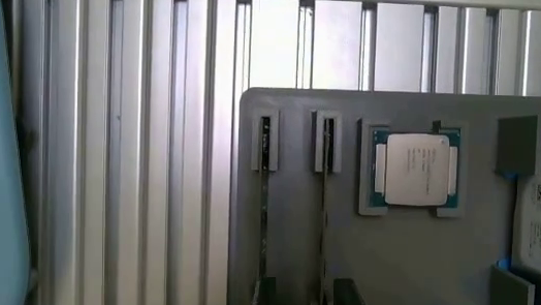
[request] Edge to edge, how wide is the square silver processor chip in cm? No need to be exact. Format: JSON
[reply] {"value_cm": 4}
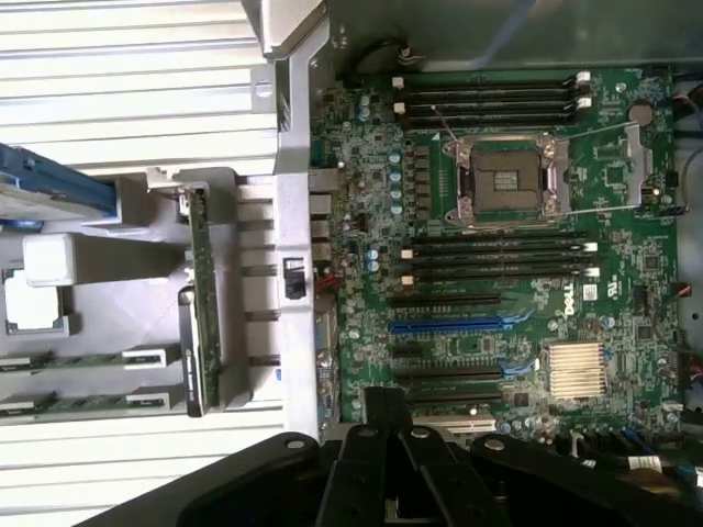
[request] Edge to edge, how wide is the square processor socket in cm? No need to be exact. Format: JSON
[reply] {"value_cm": 6}
